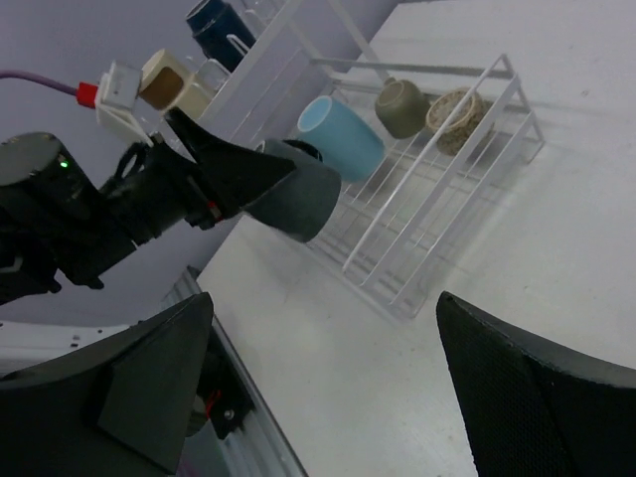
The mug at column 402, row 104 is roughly 60 millimeters across.
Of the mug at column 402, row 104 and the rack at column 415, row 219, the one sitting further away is the mug.
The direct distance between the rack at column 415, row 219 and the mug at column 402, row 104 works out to 185 millimeters.
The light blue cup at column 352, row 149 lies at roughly 500 millimeters from the camera.
